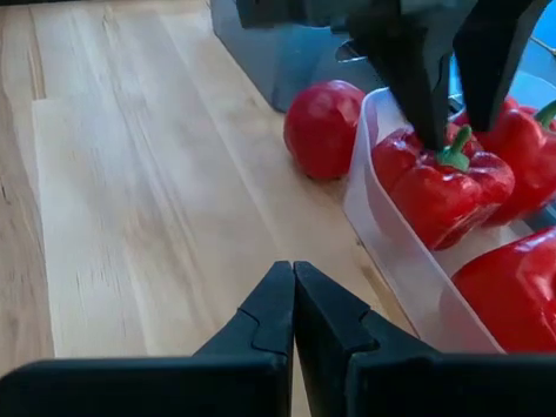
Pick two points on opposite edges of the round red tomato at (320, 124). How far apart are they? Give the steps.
Physical span ≈ 6.7 cm
Edge pixels: (309, 177), (330, 80)
Span in pixels = √((330 - 309)² + (177 - 80)²) = 99 px
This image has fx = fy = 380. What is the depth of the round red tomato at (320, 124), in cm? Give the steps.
Depth = focal length × physical span / span in pixels = 380 × 6.7 / 99 = 25.7 cm
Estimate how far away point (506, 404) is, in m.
0.035
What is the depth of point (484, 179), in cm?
18.5
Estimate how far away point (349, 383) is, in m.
0.060
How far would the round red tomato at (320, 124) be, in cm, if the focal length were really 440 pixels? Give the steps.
Depth = focal length × physical span / span in pixels = 440 × 6.7 / 99 = 29.8 cm
